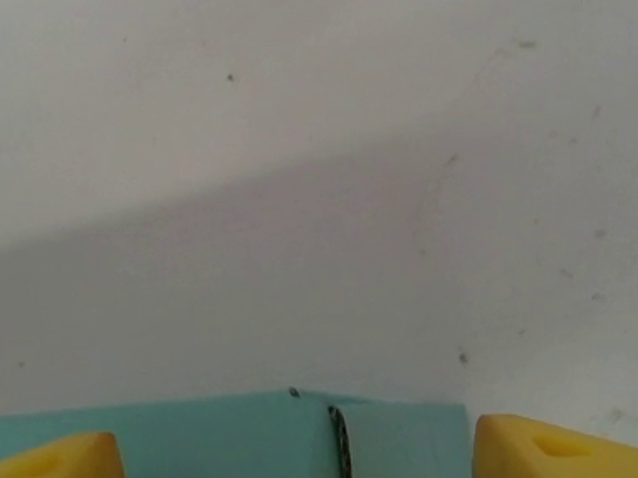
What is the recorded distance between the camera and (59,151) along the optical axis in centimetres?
25.7

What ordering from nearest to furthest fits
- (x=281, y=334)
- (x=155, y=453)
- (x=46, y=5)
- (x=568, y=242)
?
(x=155, y=453)
(x=568, y=242)
(x=281, y=334)
(x=46, y=5)

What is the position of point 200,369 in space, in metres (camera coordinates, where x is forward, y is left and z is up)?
(0.217, 0.039, -0.043)

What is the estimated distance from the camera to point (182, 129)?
23.8cm

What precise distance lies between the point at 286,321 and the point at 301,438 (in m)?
0.11

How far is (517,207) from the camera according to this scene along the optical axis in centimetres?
19.2

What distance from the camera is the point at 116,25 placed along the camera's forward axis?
0.26m

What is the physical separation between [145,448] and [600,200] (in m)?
0.14

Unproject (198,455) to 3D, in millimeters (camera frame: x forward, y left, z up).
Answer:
(101, 19, -33)

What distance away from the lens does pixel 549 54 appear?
0.20 meters

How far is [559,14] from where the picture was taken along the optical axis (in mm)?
198

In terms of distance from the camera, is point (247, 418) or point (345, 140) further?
point (345, 140)

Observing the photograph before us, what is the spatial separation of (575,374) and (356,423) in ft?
0.29

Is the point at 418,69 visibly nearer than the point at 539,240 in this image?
No

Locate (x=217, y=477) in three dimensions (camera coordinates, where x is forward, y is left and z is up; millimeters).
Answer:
(98, 15, -35)

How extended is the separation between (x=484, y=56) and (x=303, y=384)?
0.12m

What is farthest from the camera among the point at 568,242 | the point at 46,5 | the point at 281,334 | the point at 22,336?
the point at 46,5

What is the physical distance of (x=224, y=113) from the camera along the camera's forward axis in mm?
233

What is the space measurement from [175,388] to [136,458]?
0.12m

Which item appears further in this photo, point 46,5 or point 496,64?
point 46,5

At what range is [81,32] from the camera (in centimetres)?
26.6

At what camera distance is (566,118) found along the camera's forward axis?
192 millimetres
